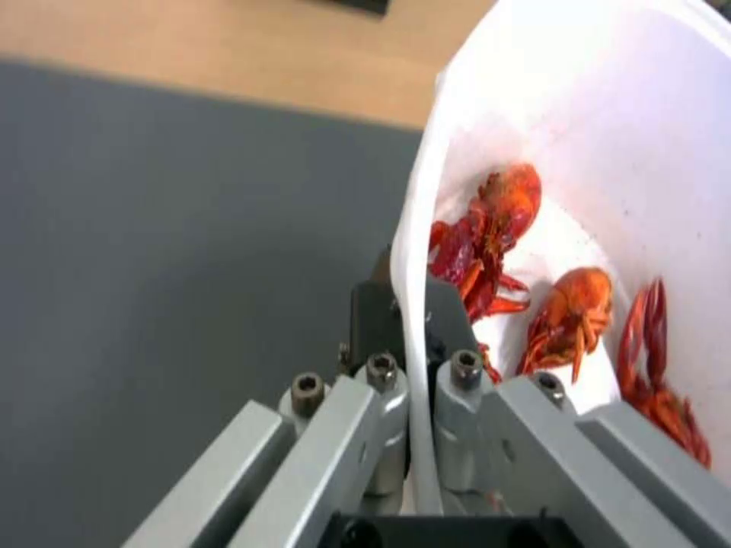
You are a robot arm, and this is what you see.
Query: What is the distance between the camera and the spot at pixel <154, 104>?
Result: The estimated depth of the spot at pixel <154, 104> from the camera is 0.345 meters.
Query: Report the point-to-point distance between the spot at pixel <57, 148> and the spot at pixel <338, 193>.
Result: The vector from the spot at pixel <57, 148> to the spot at pixel <338, 193> has a length of 0.236 meters.
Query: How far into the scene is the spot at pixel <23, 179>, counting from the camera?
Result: The spot at pixel <23, 179> appears at a camera distance of 0.282 meters.
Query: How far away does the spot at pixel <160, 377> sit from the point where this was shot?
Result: The distance between the lens and the spot at pixel <160, 377> is 0.258 meters.
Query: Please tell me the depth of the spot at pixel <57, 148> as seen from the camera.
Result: The spot at pixel <57, 148> is at a depth of 0.300 meters.
